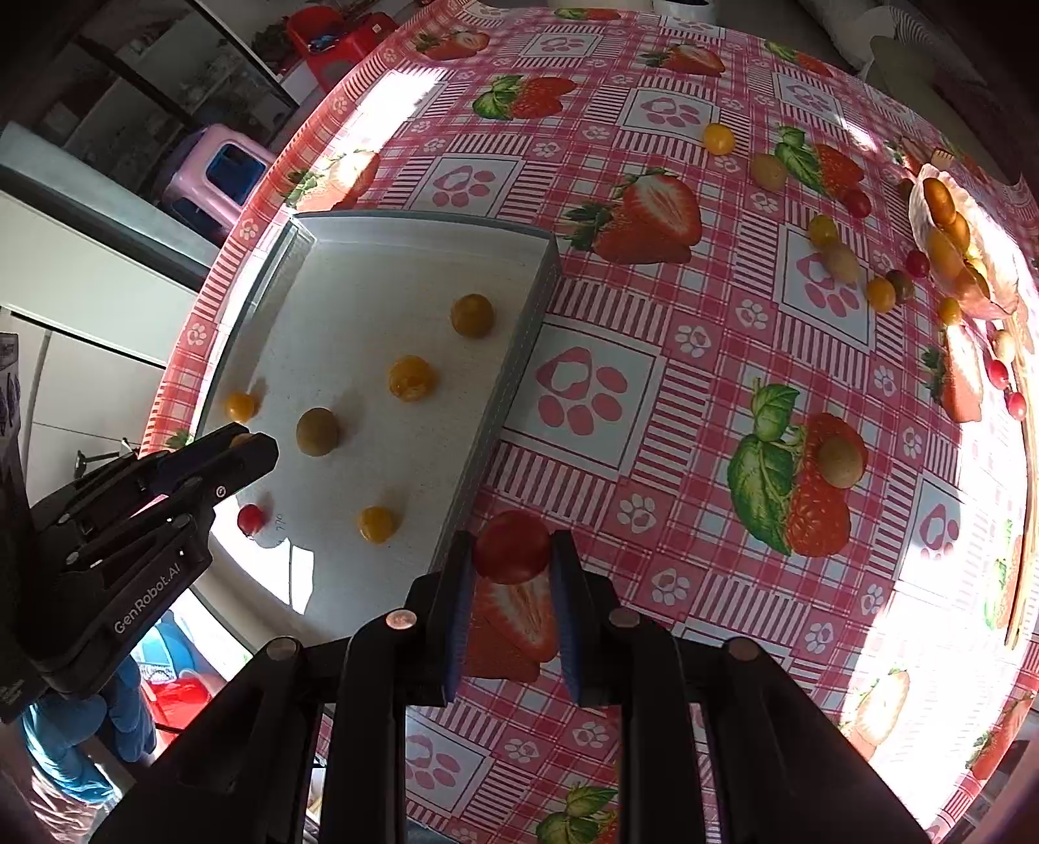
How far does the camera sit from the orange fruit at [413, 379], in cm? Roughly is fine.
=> I'd say 20 centimeters.
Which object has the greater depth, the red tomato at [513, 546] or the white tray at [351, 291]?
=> I'd go with the white tray.
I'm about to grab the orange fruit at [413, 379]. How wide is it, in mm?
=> About 24 millimeters, judging by the image.
